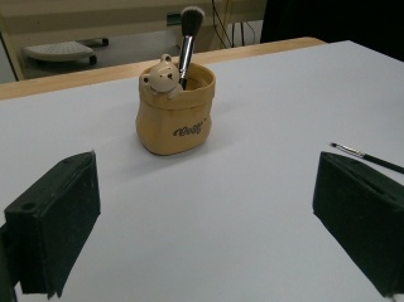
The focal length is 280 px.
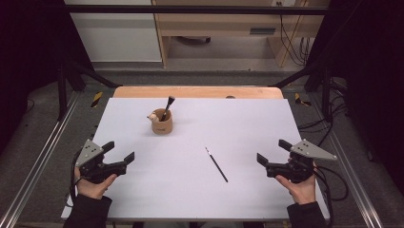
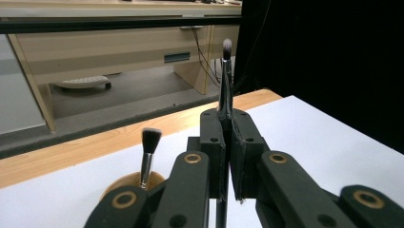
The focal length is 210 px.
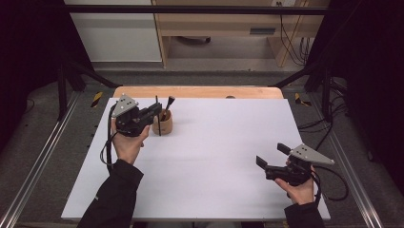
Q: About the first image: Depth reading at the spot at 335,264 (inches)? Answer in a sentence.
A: It's roughly 8.8 inches from the lens.
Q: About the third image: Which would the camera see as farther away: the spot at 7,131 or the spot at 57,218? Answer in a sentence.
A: The spot at 7,131 lies farther out.
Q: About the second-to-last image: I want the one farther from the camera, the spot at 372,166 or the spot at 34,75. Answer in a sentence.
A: The spot at 34,75 is farther.
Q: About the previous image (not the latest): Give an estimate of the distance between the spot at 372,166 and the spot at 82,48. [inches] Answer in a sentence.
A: They're about 54.5 inches apart.
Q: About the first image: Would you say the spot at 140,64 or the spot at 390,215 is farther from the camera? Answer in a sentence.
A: The spot at 140,64 is the farther one.
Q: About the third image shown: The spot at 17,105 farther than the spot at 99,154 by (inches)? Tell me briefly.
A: 28.9 inches behind.
